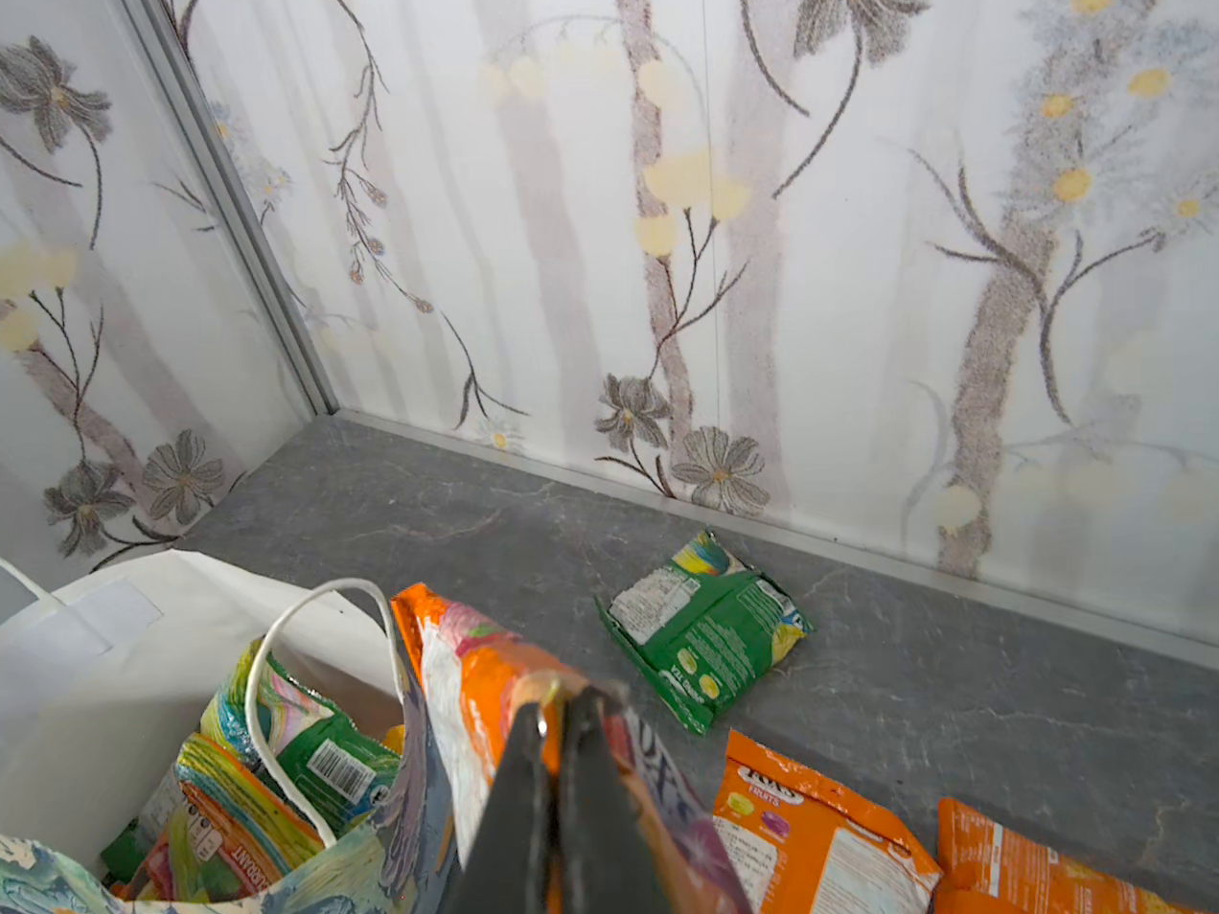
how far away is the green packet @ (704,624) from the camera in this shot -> Its depth is about 20.7 inches.
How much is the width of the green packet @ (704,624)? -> Approximately 5.1 inches.
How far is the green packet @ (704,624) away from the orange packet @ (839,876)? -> About 6.7 inches apart.
